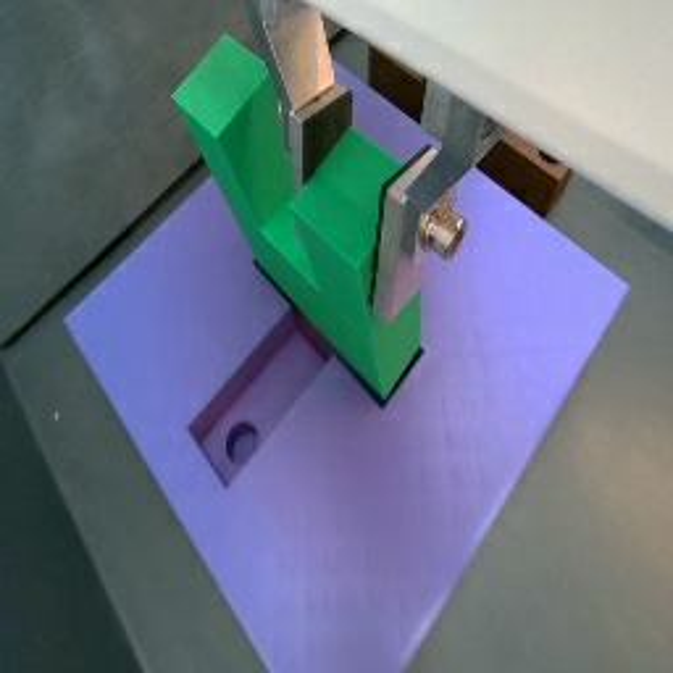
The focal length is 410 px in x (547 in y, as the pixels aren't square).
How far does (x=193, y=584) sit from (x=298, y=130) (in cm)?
20.2

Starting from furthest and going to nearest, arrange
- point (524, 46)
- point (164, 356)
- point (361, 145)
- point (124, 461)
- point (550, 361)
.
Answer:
point (124, 461)
point (164, 356)
point (550, 361)
point (361, 145)
point (524, 46)

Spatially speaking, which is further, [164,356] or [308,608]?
[164,356]

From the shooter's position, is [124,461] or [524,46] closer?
[524,46]

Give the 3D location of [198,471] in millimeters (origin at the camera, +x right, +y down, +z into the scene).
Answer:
(-65, 50, 206)

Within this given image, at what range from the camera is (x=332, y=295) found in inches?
6.27

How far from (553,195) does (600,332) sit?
110 mm

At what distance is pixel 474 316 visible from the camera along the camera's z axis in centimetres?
22.3

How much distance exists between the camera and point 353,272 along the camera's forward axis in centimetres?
12.7

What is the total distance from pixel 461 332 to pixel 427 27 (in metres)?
0.16

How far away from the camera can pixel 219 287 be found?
0.802ft

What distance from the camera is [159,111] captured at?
0.33m

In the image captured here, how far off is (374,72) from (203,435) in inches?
10.97

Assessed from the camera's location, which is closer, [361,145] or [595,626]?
[361,145]

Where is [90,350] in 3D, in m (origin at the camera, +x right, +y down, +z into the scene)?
(-0.137, 0.005, 0.235)

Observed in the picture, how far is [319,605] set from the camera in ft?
0.59

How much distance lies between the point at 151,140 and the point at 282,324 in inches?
7.42

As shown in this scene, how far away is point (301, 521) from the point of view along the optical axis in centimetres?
19.3

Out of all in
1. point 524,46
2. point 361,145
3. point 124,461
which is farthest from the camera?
point 124,461

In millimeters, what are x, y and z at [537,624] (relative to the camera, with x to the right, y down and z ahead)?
(110, 113, 215)

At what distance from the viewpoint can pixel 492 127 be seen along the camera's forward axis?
3.75 inches

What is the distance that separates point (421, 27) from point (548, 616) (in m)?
0.23

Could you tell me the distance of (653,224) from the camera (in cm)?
29.7
